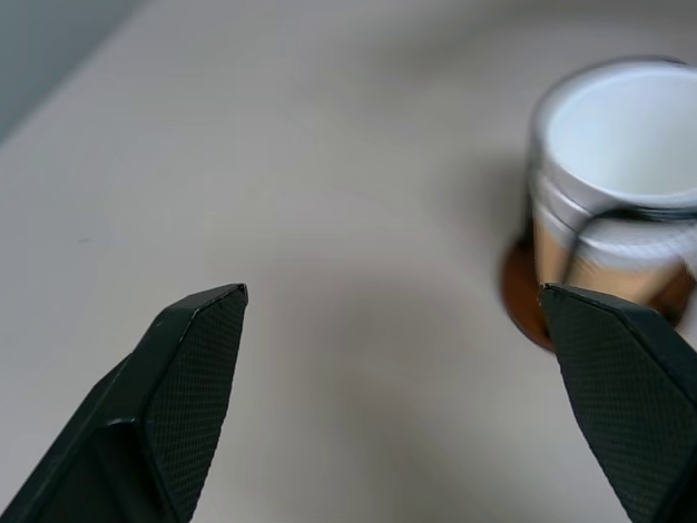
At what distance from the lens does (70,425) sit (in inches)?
2.29

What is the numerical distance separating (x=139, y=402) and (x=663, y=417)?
7.5 centimetres

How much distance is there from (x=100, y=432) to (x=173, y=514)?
0.068 ft

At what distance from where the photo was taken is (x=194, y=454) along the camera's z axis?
7.1cm

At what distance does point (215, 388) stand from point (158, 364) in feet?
0.063

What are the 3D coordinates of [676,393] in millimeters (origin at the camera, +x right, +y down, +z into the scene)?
(46, 19, 61)

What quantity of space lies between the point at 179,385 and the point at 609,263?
0.586 ft

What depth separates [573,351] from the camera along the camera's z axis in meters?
0.090

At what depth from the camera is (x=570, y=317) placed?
0.299 ft

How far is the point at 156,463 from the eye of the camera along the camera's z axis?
0.060 metres

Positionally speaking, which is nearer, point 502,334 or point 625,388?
point 625,388

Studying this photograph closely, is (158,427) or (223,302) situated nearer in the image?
(158,427)

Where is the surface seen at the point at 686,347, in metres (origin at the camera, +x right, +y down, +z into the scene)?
(0.053, 0.013, 0.067)

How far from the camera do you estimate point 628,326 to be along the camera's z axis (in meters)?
0.072

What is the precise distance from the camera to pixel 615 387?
0.244ft

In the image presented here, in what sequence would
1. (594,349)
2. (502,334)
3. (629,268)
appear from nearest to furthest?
(594,349)
(629,268)
(502,334)

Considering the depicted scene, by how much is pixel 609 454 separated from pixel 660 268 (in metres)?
0.139

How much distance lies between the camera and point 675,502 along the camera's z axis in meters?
0.062

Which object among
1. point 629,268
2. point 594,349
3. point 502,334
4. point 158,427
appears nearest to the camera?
point 158,427

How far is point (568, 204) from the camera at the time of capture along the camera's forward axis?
0.584 feet

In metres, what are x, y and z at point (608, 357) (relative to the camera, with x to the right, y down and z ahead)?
(0.046, 0.017, 0.077)

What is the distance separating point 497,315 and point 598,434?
20.6 centimetres

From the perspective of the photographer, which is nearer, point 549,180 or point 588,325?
point 588,325
